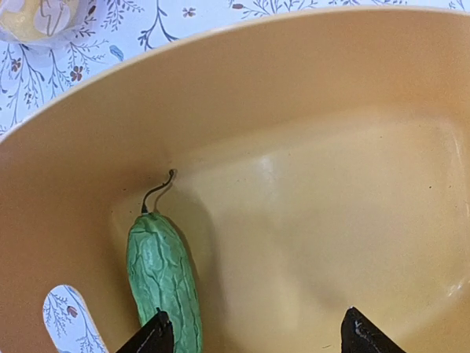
forward distance from the gripper tips along the approach axis to the long green vegetable:
33 millimeters
the long green vegetable offset left or right of the gripper:
left: 48 millimeters
